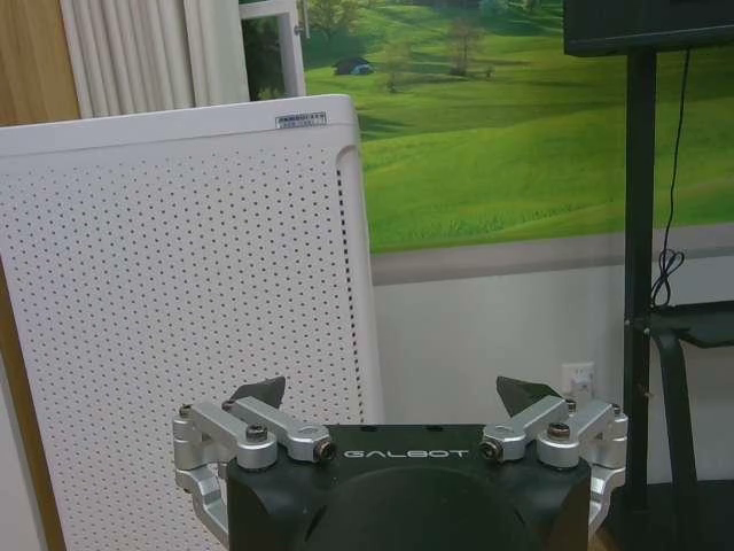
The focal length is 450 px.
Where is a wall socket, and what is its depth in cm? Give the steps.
Position in the image: (577, 375)
Endpoints: (561, 381), (593, 382)
Size in pixels = sqrt((593 - 561)^2 + (382 - 381)^2) = 32 px
True size ≈ 8.0 cm
Distance = focal length * true size / size in pixels = 450 * 8.0 / 32 = 112.5 cm
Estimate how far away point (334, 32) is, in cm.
108.6
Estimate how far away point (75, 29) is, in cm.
95.7
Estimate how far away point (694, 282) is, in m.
1.159
